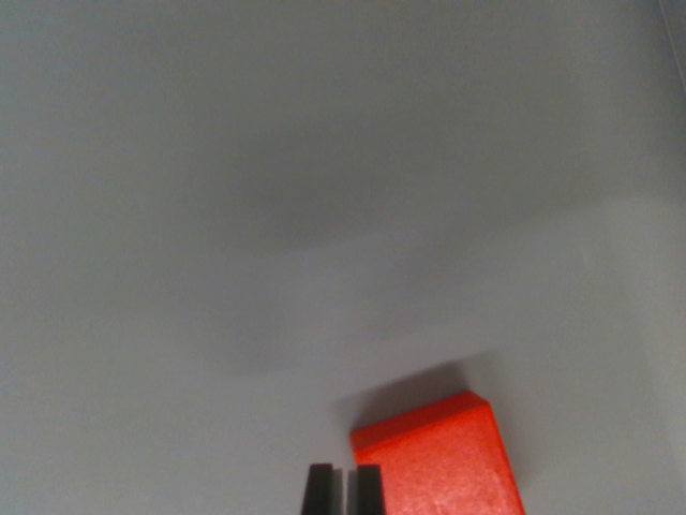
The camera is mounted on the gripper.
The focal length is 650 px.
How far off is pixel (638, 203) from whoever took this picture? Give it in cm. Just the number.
22.6
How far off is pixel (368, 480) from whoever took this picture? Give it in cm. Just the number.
13.7
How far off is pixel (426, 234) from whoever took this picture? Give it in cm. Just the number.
21.6
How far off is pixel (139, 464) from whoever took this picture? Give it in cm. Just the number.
20.7
